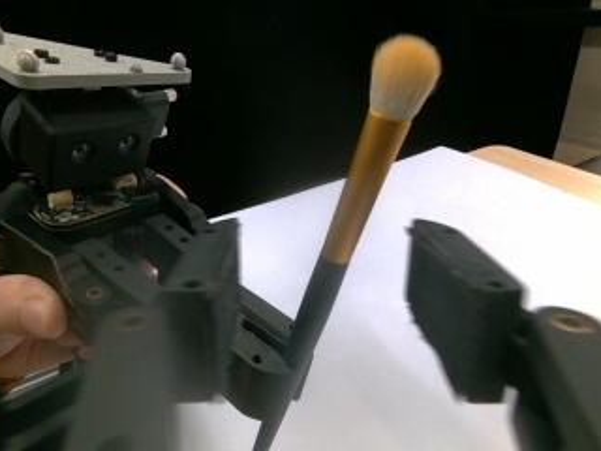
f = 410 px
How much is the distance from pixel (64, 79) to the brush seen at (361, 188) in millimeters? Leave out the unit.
104

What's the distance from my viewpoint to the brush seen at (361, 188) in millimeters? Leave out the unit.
84

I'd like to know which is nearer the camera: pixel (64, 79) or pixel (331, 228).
pixel (331, 228)

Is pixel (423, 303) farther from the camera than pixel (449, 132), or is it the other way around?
pixel (449, 132)

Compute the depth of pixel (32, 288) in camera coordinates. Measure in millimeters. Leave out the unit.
133

